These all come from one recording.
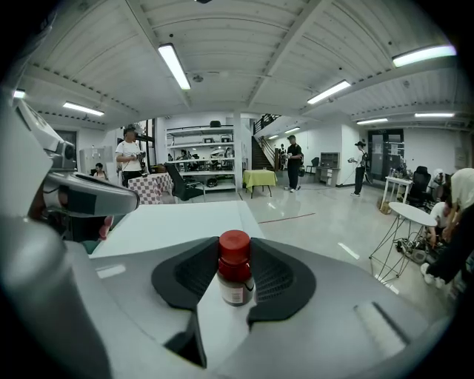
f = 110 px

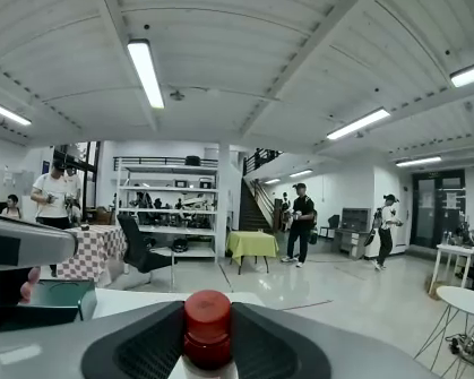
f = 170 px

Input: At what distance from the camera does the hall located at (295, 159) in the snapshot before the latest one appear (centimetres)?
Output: 306 centimeters or so.
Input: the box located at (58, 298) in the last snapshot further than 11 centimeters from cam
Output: Yes.
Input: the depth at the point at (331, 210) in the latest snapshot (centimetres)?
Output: Roughly 505 centimeters from the viewpoint.
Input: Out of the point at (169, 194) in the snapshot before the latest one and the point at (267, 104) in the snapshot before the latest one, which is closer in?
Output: The point at (169, 194) in the snapshot before the latest one is in front.
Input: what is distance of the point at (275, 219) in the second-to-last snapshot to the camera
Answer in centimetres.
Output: The point at (275, 219) in the second-to-last snapshot sits about 180 centimeters away.
